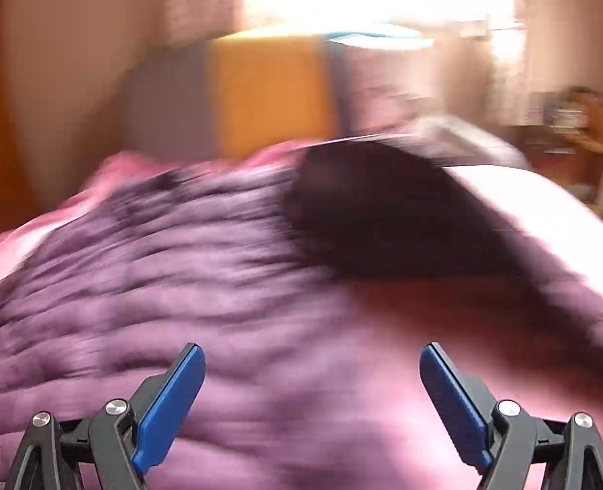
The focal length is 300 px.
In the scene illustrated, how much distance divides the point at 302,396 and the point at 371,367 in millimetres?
53

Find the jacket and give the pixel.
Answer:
[156, 332]

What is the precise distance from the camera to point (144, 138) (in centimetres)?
90.3

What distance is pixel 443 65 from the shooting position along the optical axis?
1190mm

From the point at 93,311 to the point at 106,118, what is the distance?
4.035 ft

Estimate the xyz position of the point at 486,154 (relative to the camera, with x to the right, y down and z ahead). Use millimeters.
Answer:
(550, -284, 735)

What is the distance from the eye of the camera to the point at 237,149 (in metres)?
0.976

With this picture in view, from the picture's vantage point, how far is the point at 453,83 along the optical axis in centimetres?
123.6

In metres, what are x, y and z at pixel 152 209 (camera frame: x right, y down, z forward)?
(-0.195, -0.050, 0.353)

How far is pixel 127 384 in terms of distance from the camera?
16.4 centimetres

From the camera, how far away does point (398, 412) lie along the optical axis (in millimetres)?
160

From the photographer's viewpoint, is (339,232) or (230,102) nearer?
(339,232)

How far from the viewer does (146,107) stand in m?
0.869

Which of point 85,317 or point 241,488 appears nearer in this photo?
point 241,488

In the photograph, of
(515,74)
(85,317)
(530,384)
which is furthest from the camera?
(515,74)

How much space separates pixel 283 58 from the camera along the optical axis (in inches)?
34.90

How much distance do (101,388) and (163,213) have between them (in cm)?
23.4

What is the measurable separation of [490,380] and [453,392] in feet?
0.444
